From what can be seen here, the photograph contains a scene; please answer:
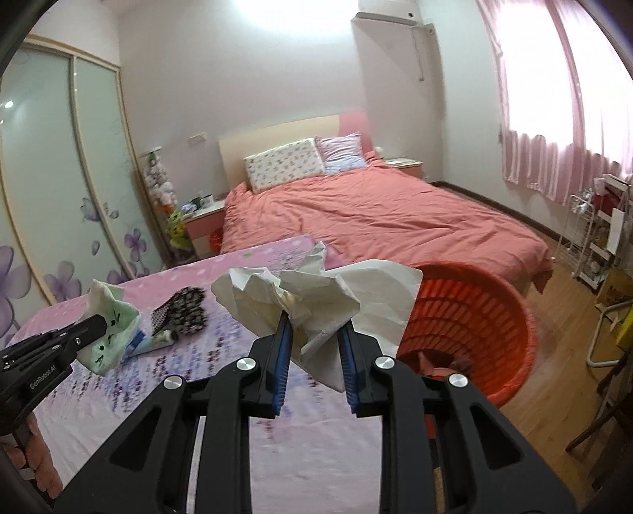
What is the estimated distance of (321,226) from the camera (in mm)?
1192

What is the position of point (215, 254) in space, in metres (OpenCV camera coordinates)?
(-0.888, -0.023, 2.042)

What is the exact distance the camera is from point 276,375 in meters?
0.076

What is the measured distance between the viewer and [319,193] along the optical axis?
1697mm

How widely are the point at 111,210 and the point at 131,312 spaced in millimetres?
1836

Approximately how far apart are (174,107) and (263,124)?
0.901 metres

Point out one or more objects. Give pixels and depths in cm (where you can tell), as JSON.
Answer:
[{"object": "crumpled cream paper", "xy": [317, 297], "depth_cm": 11.0}, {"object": "orange basket", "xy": [475, 316], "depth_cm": 36.4}, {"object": "white rack", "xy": [594, 237]}]

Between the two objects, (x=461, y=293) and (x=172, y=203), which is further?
(x=172, y=203)

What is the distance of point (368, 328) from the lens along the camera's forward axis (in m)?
0.136

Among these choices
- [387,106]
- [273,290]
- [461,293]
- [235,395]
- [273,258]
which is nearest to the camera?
[235,395]

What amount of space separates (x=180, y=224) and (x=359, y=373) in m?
2.327

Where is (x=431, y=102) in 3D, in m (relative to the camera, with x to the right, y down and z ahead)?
(1.383, -1.857, 2.251)

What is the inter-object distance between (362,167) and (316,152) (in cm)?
43.5

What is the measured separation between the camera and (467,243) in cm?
82.7

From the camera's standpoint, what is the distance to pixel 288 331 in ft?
0.331

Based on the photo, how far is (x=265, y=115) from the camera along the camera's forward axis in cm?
196.7

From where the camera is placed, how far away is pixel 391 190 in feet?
4.892
